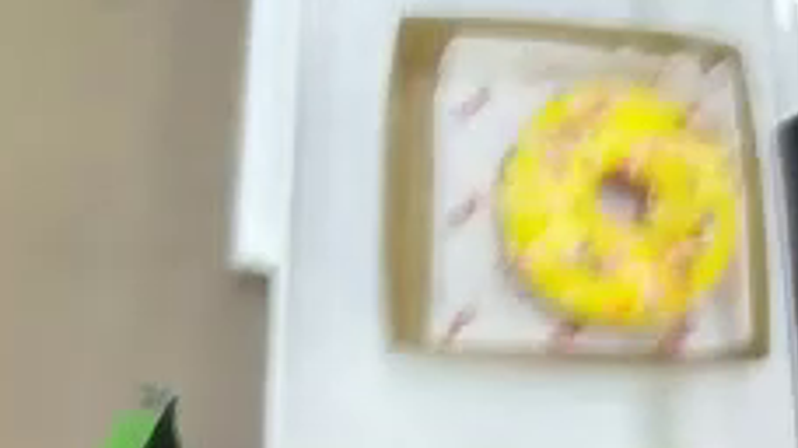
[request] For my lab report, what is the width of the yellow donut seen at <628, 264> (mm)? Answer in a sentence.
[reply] The true width of the yellow donut seen at <628, 264> is 90 mm.
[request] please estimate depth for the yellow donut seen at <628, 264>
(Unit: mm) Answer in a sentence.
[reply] Along the camera's viewing axis, the yellow donut seen at <628, 264> is 457 mm out.
